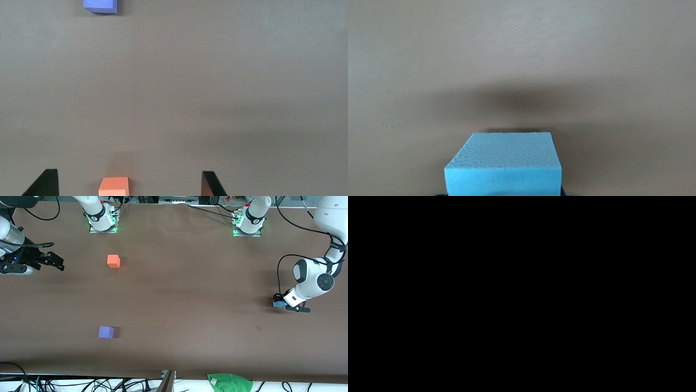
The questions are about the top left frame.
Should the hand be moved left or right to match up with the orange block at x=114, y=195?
Left
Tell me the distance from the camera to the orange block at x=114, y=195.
21.3 inches
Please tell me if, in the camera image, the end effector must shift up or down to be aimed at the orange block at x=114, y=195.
Down
